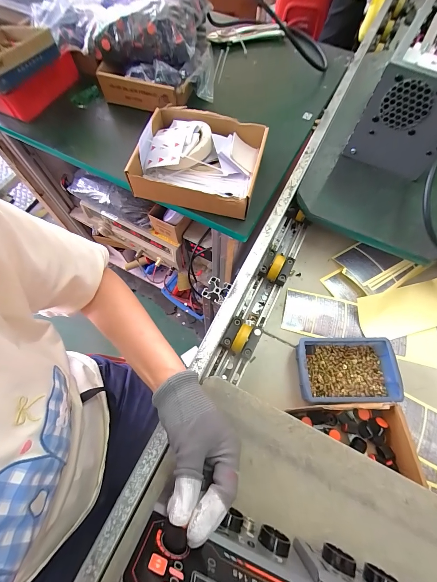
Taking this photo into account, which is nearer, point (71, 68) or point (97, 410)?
point (97, 410)

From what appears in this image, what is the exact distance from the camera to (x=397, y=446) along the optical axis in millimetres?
373

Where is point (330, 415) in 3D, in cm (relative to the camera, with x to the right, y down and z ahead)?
(17.1, 19.0, 39.8)

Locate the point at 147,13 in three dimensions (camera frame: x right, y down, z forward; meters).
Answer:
(-0.134, -0.529, 0.494)

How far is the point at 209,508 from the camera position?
0.700ft

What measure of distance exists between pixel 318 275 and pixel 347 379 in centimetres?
20.2

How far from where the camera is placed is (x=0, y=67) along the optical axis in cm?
43.7

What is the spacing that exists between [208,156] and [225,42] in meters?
0.45

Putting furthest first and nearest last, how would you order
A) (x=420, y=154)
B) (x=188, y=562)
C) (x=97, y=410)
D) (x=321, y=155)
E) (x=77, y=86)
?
(x=77, y=86) > (x=321, y=155) > (x=420, y=154) > (x=97, y=410) > (x=188, y=562)

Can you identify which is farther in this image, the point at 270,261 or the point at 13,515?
the point at 270,261

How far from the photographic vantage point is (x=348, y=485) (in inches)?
12.39

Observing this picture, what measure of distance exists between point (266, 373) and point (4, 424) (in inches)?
13.43

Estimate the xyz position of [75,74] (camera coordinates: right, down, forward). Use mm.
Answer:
(-319, -482, 578)

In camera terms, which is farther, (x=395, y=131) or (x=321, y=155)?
(x=321, y=155)

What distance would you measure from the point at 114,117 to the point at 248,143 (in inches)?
12.68

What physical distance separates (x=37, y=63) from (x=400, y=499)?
894 millimetres

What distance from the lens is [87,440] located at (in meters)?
0.37

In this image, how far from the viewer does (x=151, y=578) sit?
18.0cm

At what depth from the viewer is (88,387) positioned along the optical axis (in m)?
0.42

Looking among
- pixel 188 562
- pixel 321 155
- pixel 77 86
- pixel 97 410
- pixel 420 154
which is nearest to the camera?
pixel 188 562

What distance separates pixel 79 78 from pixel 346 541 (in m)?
0.94

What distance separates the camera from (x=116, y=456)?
0.42 meters

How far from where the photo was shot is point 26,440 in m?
0.22
